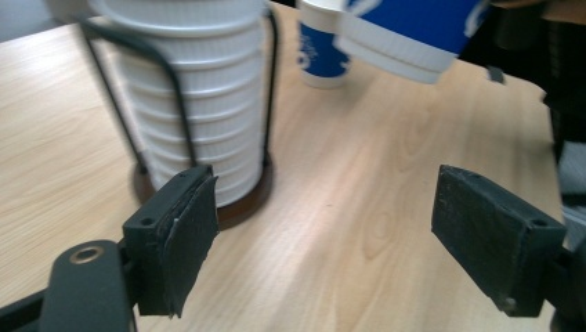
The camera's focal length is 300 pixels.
[request] Does pixel <382, 162> sit beyond the 15 inches mark from the camera?
[reply] no
[request] Compute the norm of the vector from pixel <401, 224> to pixel <382, 162>. (in inches) Answer in a sentence.
[reply] They're about 2.7 inches apart.
[request] Along the camera's optical axis, how much farther is pixel <458, 119> than pixel <401, 224> in inches? Tell me briefly.
[reply] Something like 4.5 inches.
[request] Find out if pixel <373, 263> is farther than 10 inches from the camera
[reply] no
[request] does pixel <29, 64> sit closer to the lens than pixel <523, 240> does
[reply] no
[request] Tell me how far it is between pixel <458, 119> and pixel <50, 57>. (in inches) Tell me briefly.
[reply] Close to 18.5 inches.
[request] Tell me the distance from the viewpoint to pixel <50, 57>. (in inches) Tell me briefly.
[reply] 13.2 inches from the camera.
[request] What is the distance between pixel <523, 240> and pixel <373, 263>, measured point to point in inches? Tell me briefly.
[reply] About 5.6 inches.
